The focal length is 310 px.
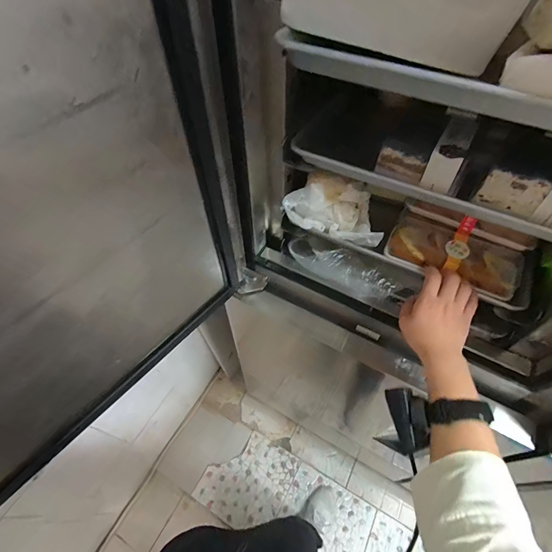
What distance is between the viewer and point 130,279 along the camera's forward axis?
0.383m

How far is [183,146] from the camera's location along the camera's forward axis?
0.341 m

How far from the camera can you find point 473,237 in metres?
0.500

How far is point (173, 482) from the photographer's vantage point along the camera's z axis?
1.143 meters

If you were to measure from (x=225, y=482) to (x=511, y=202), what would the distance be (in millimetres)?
1224

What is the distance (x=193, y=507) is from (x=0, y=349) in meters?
1.085

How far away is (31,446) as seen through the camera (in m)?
0.392

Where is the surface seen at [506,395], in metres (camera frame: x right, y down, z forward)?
(0.375, 0.195, 0.512)

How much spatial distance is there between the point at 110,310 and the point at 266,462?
1.050 m

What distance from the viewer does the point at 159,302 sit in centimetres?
45.5

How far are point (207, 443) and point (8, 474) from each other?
92.5 centimetres

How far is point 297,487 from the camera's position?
113.0 centimetres

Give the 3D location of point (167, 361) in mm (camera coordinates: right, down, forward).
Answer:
(-347, 274, 1003)

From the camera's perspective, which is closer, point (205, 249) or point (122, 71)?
point (122, 71)

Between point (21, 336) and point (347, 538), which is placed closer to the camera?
point (21, 336)

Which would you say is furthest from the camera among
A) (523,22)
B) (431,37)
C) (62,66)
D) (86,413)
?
(86,413)

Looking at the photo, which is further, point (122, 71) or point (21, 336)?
point (21, 336)

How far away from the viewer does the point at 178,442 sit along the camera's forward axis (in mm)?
1220

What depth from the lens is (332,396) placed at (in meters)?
1.304

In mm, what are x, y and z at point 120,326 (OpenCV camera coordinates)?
(-203, 65, 409)

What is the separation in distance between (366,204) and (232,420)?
1077mm

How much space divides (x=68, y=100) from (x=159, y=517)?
129.7cm

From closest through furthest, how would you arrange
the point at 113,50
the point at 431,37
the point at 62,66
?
the point at 62,66 < the point at 113,50 < the point at 431,37
